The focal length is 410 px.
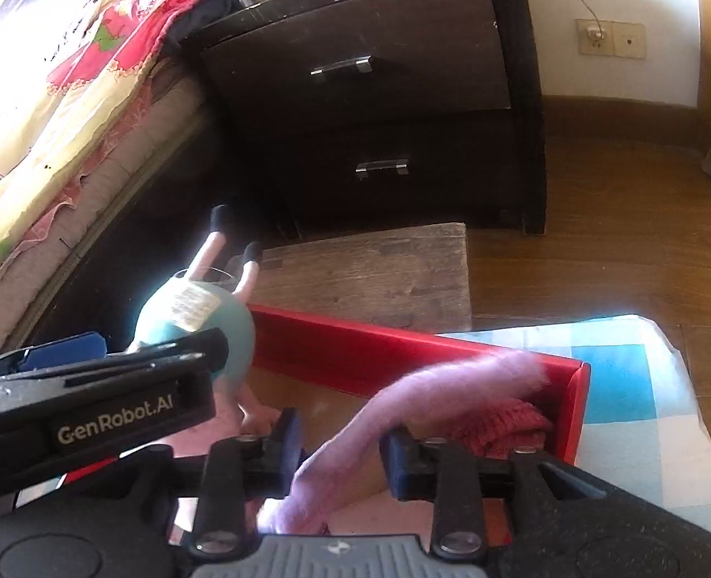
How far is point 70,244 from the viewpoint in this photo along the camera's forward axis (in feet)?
1.445

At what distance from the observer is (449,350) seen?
203 mm

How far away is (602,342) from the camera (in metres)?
0.242

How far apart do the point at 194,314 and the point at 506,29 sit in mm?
505

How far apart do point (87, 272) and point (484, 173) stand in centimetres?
60.7

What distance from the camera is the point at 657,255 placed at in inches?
22.98

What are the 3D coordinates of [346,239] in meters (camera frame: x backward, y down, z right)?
(-0.431, -0.052, -0.010)

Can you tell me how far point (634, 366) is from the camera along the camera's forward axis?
0.222 m

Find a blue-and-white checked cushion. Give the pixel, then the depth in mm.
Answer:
(629,383), 216 mm

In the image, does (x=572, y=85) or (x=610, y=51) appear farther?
(x=572, y=85)

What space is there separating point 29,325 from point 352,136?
1.799 ft

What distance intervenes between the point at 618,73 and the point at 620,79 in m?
0.017

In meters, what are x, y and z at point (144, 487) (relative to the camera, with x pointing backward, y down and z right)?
(-0.065, 0.037, -0.040)

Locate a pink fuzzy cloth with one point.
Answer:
(446, 383)

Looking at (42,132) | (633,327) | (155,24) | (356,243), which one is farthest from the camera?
(155,24)

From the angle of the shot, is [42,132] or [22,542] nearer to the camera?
[22,542]

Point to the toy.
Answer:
(194,322)

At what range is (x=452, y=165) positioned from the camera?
25.09 inches

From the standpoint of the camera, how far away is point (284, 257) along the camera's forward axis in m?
0.443

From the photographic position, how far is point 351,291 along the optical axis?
375 mm
